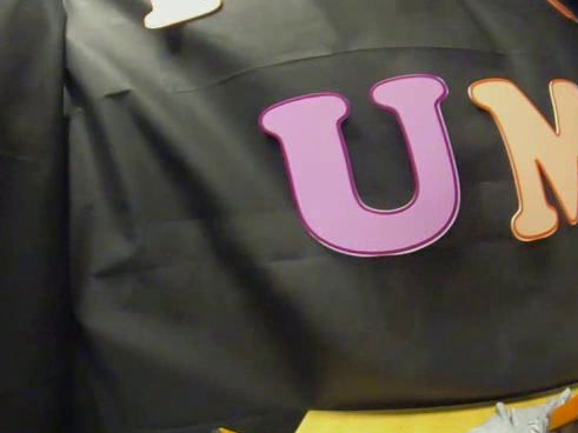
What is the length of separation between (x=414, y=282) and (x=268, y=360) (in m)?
0.31

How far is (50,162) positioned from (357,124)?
0.54 meters

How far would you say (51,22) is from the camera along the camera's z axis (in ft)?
2.08

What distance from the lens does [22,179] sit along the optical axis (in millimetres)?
467

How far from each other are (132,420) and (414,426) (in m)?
0.55

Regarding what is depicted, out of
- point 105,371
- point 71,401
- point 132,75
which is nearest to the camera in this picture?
point 71,401

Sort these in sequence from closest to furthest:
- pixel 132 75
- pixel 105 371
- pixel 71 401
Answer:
pixel 71 401 → pixel 105 371 → pixel 132 75

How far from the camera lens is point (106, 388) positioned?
581 mm

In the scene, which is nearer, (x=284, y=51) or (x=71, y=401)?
(x=71, y=401)

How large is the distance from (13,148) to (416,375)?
82.4cm

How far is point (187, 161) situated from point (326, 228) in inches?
10.91

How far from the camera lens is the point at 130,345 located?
59.8cm

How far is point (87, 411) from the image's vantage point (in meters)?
0.54

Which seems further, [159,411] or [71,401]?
[159,411]

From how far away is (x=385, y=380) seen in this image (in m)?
0.65

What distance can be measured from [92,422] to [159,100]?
0.73 m

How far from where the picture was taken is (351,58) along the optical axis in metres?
0.64

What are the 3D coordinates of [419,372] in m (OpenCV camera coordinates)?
(0.276, 0.297, 0.632)

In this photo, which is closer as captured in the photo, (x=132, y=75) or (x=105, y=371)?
(x=105, y=371)

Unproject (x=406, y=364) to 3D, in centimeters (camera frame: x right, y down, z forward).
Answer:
(24.5, 28.0, 63.6)

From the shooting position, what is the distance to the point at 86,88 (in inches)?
25.71

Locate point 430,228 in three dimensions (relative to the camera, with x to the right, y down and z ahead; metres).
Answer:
(0.245, 0.013, 0.611)

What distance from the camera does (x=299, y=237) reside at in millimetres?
649
